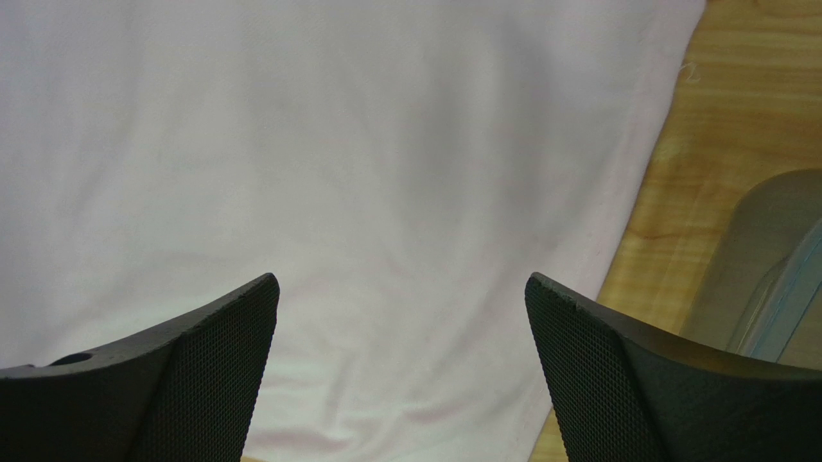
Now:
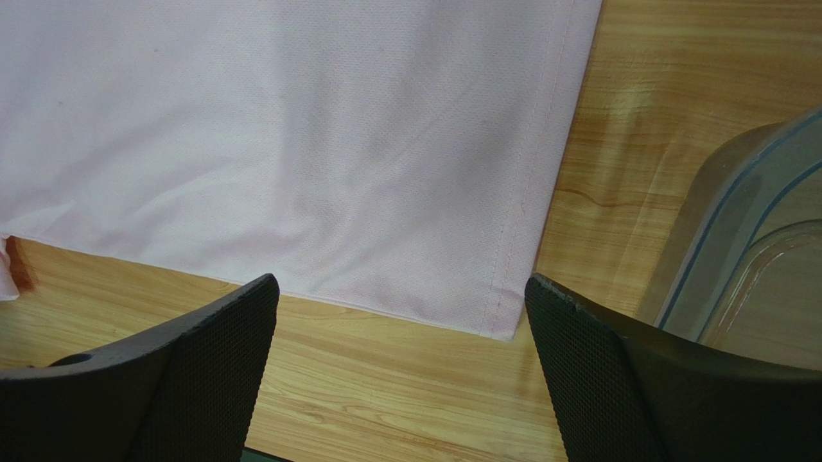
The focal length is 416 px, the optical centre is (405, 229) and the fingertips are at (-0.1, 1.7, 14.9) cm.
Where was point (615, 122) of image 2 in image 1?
[657, 167]
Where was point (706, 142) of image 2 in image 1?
[735, 183]
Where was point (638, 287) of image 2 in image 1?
[675, 307]
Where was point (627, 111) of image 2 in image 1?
[667, 157]
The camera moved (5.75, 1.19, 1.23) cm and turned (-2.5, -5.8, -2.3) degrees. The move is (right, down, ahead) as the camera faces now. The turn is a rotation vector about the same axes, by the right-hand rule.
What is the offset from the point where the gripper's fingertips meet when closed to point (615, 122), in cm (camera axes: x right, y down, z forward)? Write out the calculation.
In image 1: (657, 167)
Lens distortion: small
With the camera's turn undone = (657, 167) rotated by (2.5, 5.8, 2.3) degrees = (724, 155)
Disparity in x = 724 - 615 = 109 px
Pixels from centre = 724 - 405 = 319 px
Depth = (focal length * move right - pixels from centre * move ahead) / disparity = (416 * 5.75 - 319 * 1.23) / 109 = (2392 - 392.37) / 109 = 1999.63 / 109 = 18.3 cm
Right of the camera = (x - centre x) * depth / focal length = (615 - 405) * 18.3 / 416 = 9.2 cm
Down from the camera = (y - centre y) * depth / focal length = (122 - 229) * 18.3 / 416 = -4.7 cm
From the fingertips = (right, down, depth) - fingertips = (9.2, -4.7, 18.3) - (-0.1, 1.7, 14.9) = (9.3, -6.4, 3.4) cm
Between the fingers? no
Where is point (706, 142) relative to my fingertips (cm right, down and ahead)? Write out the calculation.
In image 1: (735, 183)
Lens distortion: small
With the camera's turn undone = (735, 183) rotated by (2.5, 5.8, 2.3) degrees = (814, 175)
Disparity in x = 814 - 706 = 108 px
Pixels from centre = 814 - 405 = 409 px
Depth = (focal length * move right - pixels from centre * move ahead) / disparity = (416 * 5.75 - 409 * 1.23) / 108 = (2392 - 503.07) / 108 = 1888.93 / 108 = 17.5 cm
Right of the camera = (x - centre x) * depth / focal length = (706 - 405) * 17.5 / 416 = 12.7 cm
Down from the camera = (y - centre y) * depth / focal length = (142 - 229) * 17.5 / 416 = -3.7 cm
From the fingertips = (right, down, depth) - fingertips = (12.7, -3.7, 17.5) - (-0.1, 1.7, 14.9) = (12.8, -5.4, 2.6) cm
Between the fingers? no
